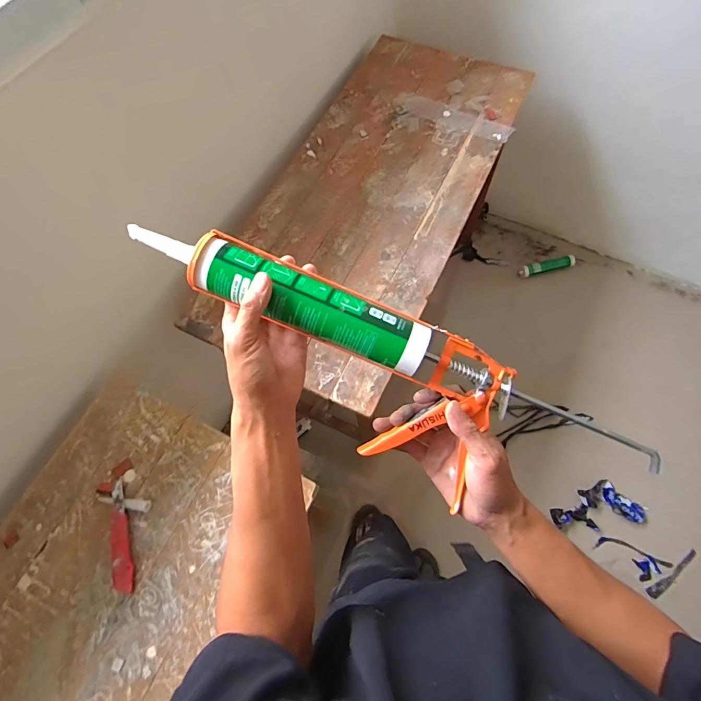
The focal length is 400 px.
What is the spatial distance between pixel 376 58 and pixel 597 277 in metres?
1.098

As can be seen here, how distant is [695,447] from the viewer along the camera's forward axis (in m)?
1.293

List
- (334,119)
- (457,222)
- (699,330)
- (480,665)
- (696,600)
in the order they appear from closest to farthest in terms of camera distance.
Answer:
(480,665) → (457,222) → (334,119) → (696,600) → (699,330)

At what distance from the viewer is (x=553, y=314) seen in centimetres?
152.6

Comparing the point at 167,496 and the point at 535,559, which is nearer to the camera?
the point at 535,559

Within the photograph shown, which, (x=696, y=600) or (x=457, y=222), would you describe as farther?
(x=696, y=600)

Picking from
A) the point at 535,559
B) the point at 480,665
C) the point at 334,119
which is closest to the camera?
the point at 480,665

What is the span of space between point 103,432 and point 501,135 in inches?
43.75

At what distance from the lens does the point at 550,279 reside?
1.547 metres

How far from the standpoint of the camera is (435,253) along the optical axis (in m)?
0.886

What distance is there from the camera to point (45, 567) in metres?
0.680

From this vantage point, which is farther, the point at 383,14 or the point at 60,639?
the point at 383,14

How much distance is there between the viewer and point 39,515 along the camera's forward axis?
713 millimetres

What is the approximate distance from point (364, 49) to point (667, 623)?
137.3cm

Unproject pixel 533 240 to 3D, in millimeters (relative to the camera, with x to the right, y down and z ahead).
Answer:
(756, -456, 1665)

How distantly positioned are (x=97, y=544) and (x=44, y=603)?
0.109m

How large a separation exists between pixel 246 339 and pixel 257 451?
0.328 ft

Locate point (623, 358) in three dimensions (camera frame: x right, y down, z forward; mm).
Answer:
(967, 29, 1429)

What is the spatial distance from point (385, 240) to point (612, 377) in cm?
105.6

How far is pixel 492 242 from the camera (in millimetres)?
1620

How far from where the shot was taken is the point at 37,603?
65.7cm

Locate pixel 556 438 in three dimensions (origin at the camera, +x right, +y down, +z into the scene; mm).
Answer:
(686, 295, 1344)

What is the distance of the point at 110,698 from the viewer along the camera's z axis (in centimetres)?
60.9
